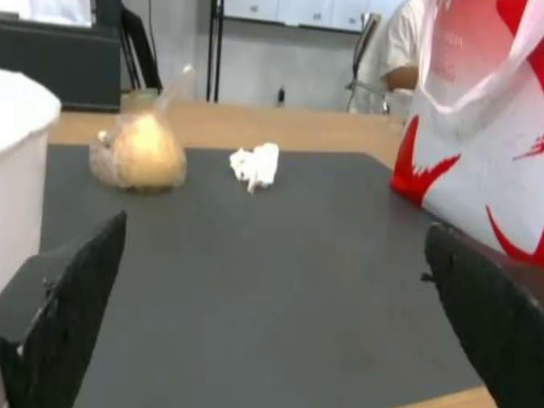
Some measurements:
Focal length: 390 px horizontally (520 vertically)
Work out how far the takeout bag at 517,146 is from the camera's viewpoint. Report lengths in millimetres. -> 343 millimetres
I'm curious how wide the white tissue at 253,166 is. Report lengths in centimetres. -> 5.5 centimetres
